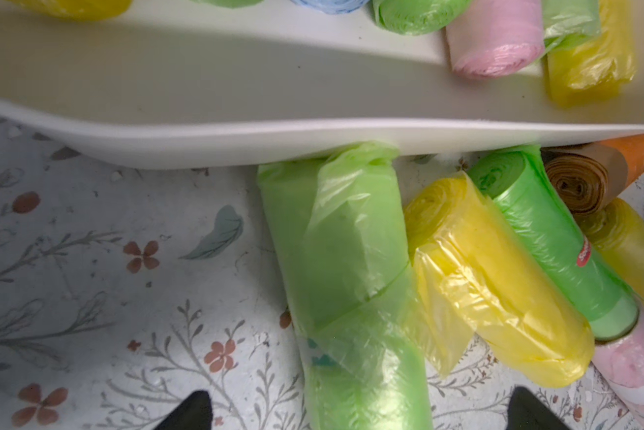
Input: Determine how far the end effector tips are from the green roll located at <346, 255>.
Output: about 48 mm
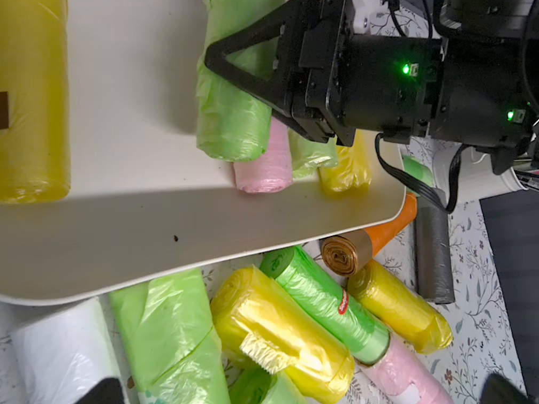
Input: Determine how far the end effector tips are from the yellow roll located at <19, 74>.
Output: about 207 mm
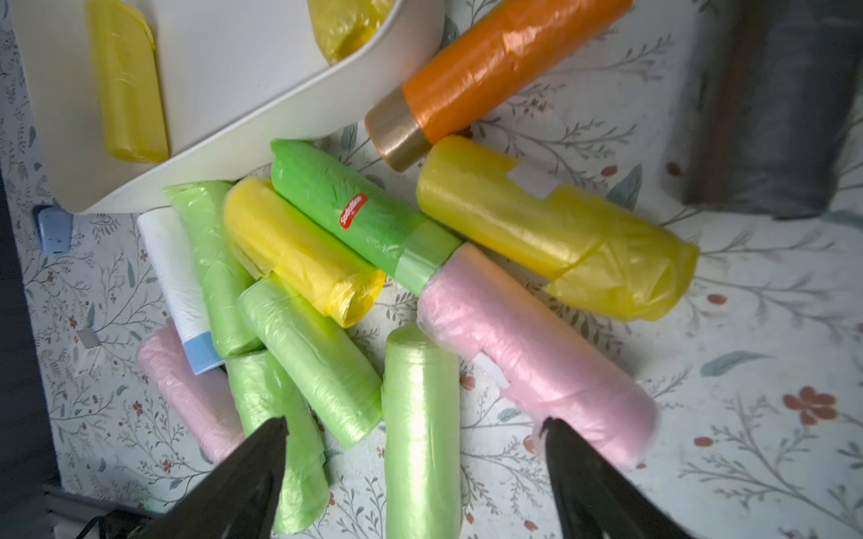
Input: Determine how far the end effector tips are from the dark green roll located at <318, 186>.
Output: about 165 mm
